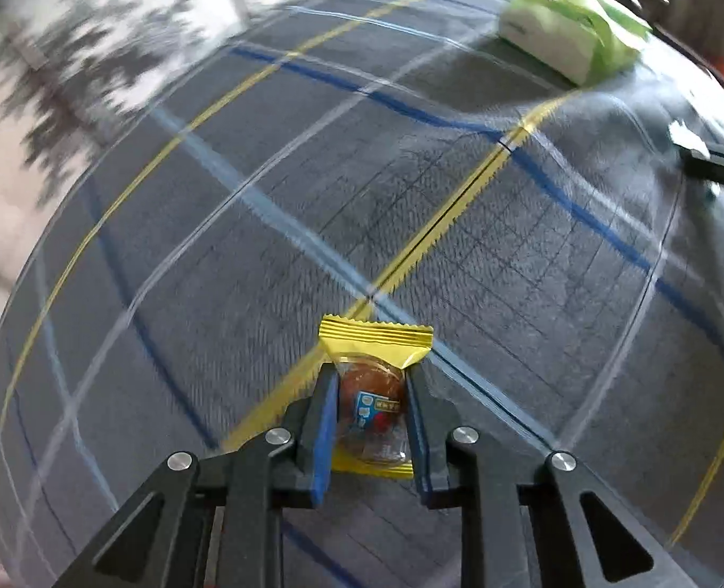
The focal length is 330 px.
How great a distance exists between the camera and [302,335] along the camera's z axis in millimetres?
146

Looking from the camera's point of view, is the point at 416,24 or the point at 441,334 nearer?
the point at 441,334

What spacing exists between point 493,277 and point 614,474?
0.374 feet

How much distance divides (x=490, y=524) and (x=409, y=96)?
22.6cm

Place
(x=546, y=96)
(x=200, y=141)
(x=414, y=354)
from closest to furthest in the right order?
(x=414, y=354) → (x=546, y=96) → (x=200, y=141)

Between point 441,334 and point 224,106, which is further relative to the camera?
point 224,106

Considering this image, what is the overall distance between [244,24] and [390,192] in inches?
35.66

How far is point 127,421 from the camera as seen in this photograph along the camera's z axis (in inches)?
5.76

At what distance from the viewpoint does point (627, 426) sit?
0.105 meters

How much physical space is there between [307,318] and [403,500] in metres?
0.091

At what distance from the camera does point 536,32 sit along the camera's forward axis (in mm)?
167

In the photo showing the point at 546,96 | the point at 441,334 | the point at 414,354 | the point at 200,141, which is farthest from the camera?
the point at 200,141

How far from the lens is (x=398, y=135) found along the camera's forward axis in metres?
0.177

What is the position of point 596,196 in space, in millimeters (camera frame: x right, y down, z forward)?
(131, -55, 143)

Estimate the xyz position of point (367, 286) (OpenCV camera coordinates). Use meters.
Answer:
(0.002, -0.003, 0.148)

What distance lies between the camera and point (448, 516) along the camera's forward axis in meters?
0.110

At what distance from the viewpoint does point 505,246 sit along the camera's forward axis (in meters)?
0.144

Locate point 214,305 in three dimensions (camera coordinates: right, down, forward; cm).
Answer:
(-7.7, 0.6, 15.9)

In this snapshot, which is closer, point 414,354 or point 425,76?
point 414,354

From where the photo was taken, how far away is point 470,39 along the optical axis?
0.212m

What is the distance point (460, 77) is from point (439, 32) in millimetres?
86

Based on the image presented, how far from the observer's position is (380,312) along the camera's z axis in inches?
5.66

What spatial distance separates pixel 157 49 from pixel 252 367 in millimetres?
820
